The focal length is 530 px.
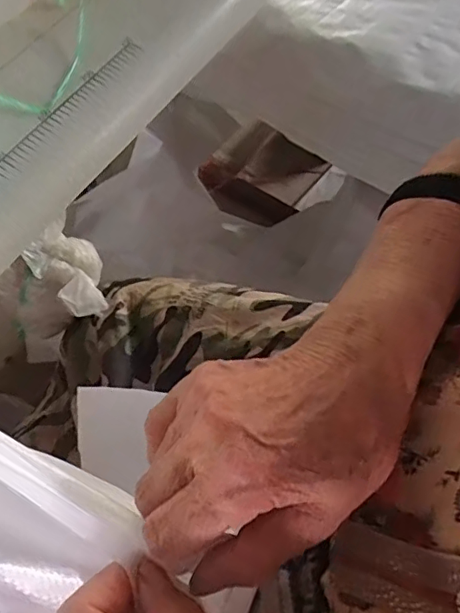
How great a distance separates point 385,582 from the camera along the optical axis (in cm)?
22.6

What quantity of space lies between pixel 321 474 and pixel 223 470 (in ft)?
0.124

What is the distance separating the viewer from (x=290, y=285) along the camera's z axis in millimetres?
957

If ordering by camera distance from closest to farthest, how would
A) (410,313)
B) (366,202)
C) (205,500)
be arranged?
1. (205,500)
2. (410,313)
3. (366,202)

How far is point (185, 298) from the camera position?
529 millimetres

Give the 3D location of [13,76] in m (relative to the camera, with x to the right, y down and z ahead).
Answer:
(-0.169, -0.179, 0.402)

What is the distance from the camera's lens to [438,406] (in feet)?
0.802

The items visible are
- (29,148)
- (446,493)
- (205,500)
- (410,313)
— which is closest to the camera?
(205,500)

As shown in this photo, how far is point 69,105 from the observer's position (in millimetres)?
386

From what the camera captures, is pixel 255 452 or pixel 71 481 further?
pixel 71 481

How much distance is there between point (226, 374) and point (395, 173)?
0.473 meters

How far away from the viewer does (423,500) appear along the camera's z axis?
23.4 cm

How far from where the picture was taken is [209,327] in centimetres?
49.2

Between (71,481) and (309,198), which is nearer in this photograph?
(71,481)

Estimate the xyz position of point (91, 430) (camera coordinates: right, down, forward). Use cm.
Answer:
(-9.1, 8.2, 34.6)

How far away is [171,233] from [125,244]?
0.257 feet

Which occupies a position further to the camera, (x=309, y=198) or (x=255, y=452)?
(x=309, y=198)

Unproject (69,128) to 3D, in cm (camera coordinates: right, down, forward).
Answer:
(-11.7, -12.9, 37.9)

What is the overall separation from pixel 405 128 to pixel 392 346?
43.2 cm

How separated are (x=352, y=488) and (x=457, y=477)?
47 mm

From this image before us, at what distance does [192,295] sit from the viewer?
53.2 cm

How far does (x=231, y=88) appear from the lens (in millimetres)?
664

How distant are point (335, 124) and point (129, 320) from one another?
329 millimetres
